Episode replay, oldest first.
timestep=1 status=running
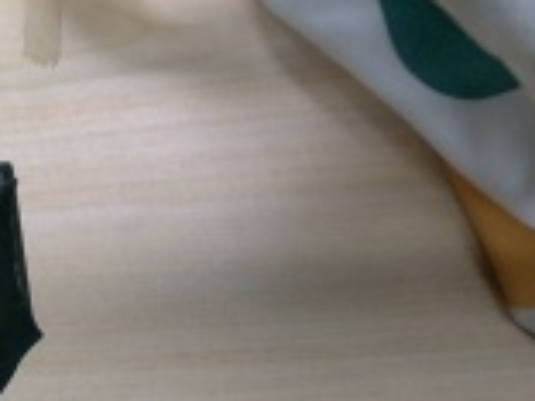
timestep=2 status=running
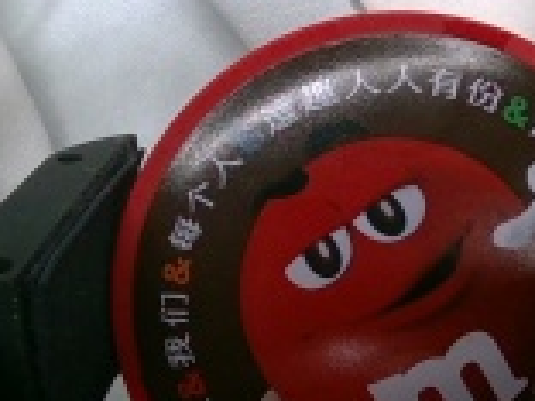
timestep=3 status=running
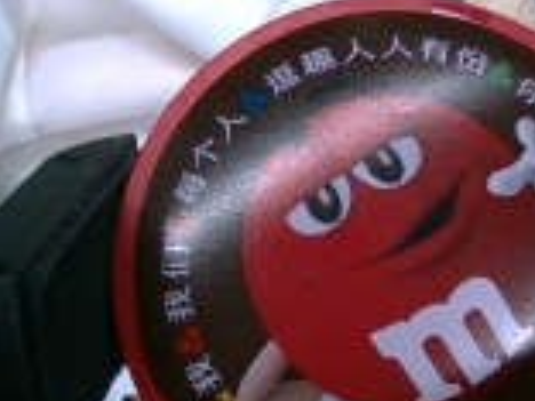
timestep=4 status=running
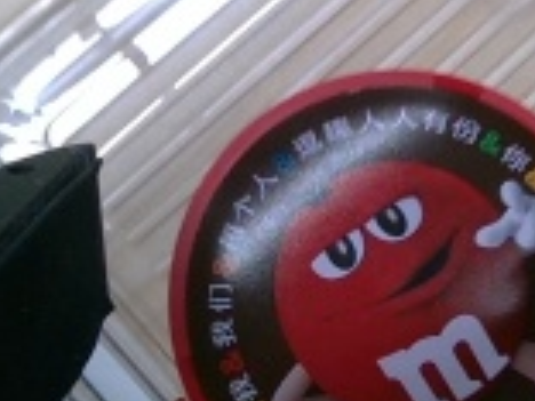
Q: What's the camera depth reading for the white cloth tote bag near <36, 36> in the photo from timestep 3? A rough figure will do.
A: 314 millimetres.
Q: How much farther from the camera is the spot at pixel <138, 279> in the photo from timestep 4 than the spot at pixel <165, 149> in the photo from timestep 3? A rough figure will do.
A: 99 millimetres.
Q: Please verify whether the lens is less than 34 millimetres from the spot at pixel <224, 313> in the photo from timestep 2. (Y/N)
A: N.
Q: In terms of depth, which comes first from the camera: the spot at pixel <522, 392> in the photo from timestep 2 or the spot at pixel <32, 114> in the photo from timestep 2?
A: The spot at pixel <522, 392> in the photo from timestep 2.
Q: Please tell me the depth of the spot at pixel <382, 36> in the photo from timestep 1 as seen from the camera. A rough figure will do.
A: 164 millimetres.
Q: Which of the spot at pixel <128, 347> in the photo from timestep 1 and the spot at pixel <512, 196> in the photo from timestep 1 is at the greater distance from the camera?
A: The spot at pixel <128, 347> in the photo from timestep 1.
